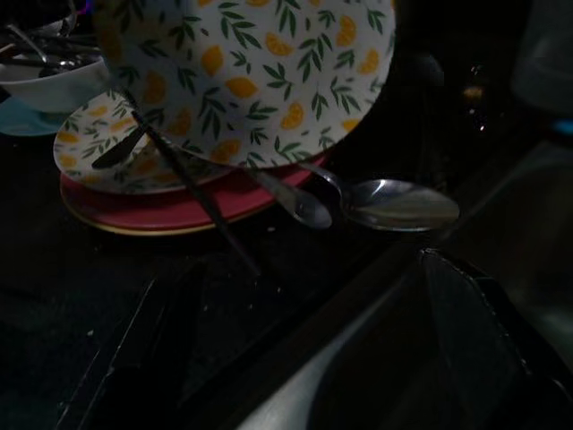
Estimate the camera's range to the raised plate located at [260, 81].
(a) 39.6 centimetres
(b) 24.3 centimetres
b
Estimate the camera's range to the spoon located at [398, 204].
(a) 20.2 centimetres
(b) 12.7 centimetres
a
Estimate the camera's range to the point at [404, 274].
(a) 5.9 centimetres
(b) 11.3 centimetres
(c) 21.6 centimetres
c
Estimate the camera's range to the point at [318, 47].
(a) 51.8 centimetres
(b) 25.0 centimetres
b
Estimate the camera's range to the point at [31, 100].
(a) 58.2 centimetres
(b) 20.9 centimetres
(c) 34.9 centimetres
c
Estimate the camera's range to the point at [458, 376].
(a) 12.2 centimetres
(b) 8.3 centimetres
b
